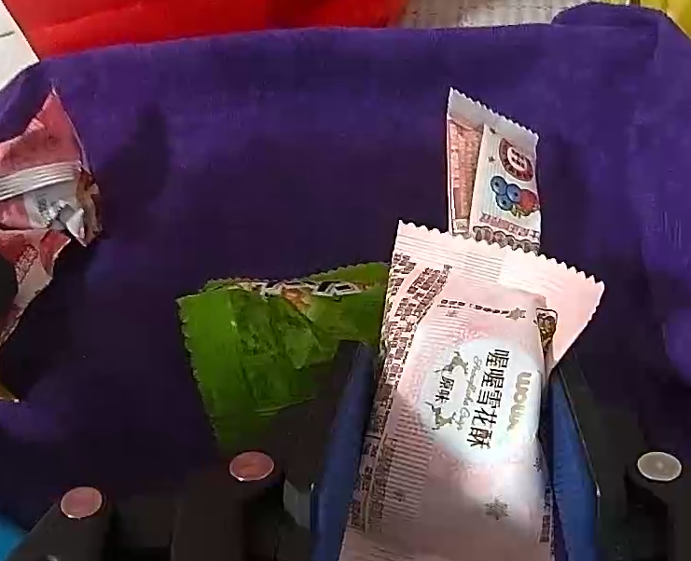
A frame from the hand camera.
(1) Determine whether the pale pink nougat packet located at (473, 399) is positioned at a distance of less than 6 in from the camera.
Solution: yep
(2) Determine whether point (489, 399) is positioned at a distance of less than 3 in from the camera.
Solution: nope
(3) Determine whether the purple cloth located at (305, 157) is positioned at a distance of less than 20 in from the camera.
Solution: yep
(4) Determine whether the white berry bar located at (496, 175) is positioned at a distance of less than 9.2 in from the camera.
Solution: yep
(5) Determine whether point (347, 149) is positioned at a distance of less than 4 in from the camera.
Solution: nope
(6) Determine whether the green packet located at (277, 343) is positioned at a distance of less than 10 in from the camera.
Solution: yep
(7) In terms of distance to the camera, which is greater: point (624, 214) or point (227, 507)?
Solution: point (624, 214)
